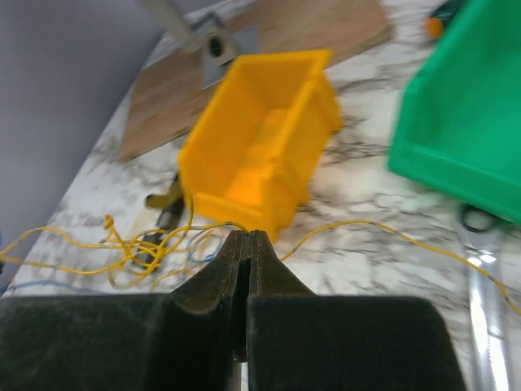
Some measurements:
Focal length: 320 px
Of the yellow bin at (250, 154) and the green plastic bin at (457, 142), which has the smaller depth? green plastic bin
